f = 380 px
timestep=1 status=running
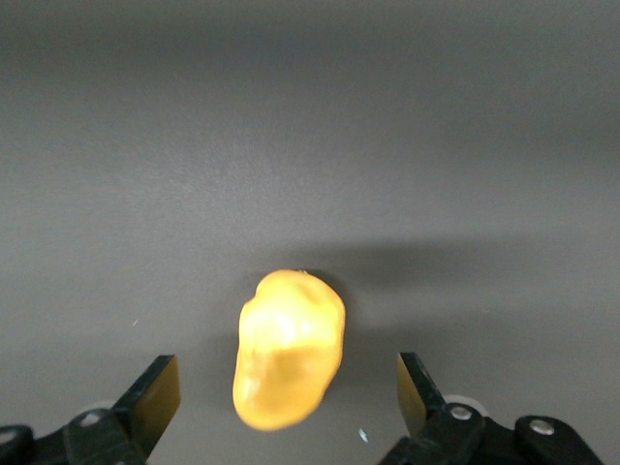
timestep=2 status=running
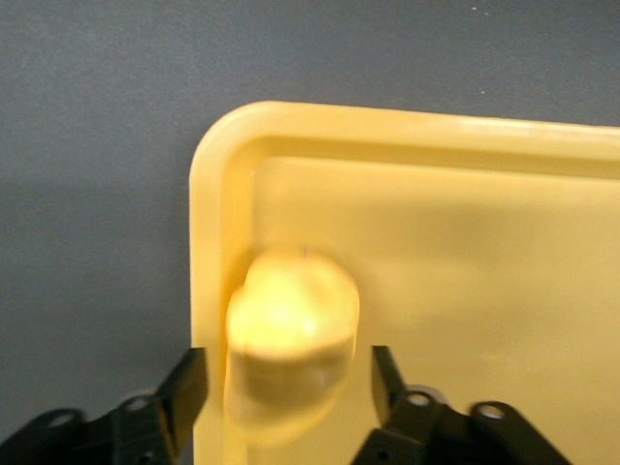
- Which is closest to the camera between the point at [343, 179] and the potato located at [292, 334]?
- The potato located at [292, 334]
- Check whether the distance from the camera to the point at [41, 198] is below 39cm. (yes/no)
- Yes
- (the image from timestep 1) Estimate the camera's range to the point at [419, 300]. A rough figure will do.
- Approx. 25cm
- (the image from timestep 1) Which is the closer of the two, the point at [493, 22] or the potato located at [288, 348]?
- The potato located at [288, 348]
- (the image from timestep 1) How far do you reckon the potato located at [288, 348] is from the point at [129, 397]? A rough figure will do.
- Approx. 9cm
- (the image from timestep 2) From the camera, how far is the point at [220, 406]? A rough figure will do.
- Approx. 20cm
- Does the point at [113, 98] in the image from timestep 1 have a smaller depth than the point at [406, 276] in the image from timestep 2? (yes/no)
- No
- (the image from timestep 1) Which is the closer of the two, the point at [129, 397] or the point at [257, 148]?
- The point at [129, 397]
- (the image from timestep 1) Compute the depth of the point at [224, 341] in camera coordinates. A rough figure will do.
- Approx. 25cm
